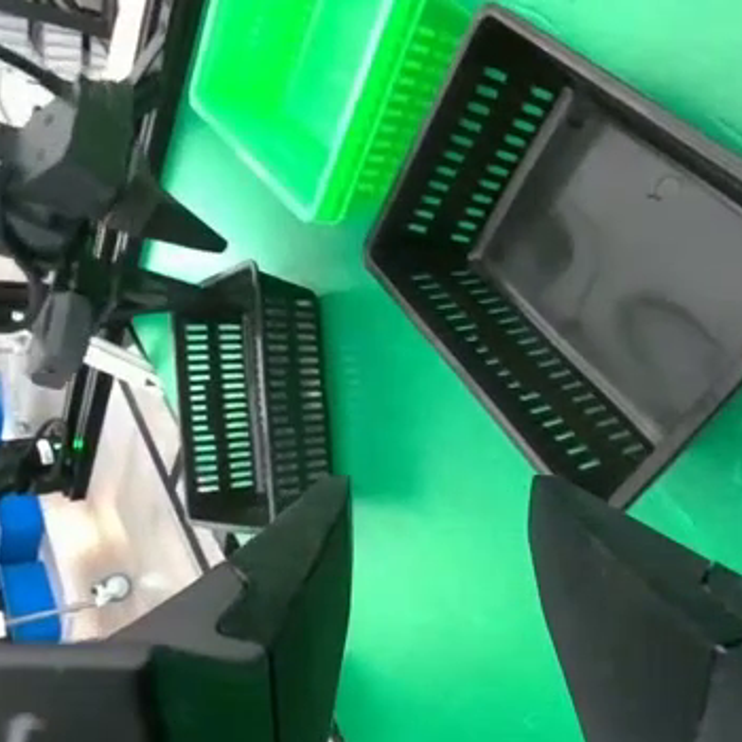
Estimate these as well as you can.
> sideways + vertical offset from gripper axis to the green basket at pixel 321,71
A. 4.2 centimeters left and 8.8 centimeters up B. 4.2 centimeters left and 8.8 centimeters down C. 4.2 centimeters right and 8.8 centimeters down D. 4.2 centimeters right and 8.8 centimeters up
A
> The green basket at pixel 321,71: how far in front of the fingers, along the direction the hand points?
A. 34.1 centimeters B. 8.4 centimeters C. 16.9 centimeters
A
